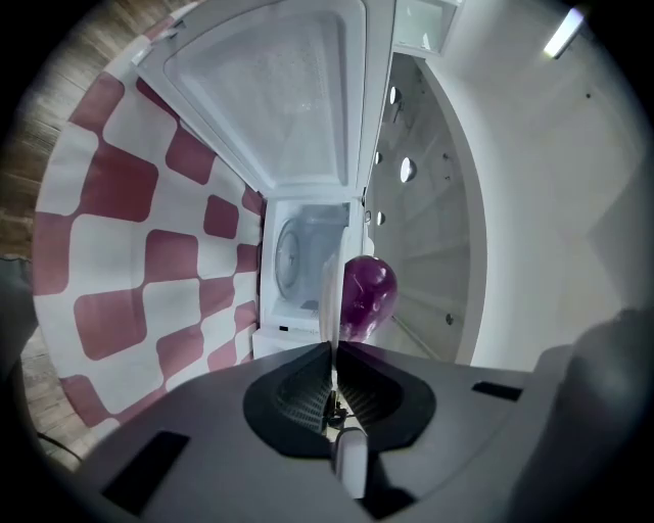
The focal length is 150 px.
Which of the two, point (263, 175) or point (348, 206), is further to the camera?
point (348, 206)

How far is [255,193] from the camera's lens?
0.33 metres

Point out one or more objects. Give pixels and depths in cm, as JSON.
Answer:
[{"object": "eggplant", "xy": [367, 297], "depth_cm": 10.8}]

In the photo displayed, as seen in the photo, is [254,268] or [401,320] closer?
[254,268]

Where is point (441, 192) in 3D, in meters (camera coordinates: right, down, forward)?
(2.468, -1.586, 2.738)

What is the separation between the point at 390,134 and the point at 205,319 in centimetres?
616.6

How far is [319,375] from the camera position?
0.281ft

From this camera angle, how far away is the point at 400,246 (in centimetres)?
497.3

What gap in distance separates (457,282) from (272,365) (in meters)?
3.40

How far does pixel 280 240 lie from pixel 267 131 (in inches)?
10.21

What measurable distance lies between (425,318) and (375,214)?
11.991 ft

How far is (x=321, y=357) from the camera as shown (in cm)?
8.8

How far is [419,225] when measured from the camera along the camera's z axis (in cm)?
380.1

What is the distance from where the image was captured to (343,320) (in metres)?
0.11

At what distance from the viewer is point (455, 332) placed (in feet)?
7.36

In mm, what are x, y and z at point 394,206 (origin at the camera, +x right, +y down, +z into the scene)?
(2239, -1973, 4795)

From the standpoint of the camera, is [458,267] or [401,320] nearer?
[458,267]

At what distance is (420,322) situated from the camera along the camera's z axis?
134.99 inches
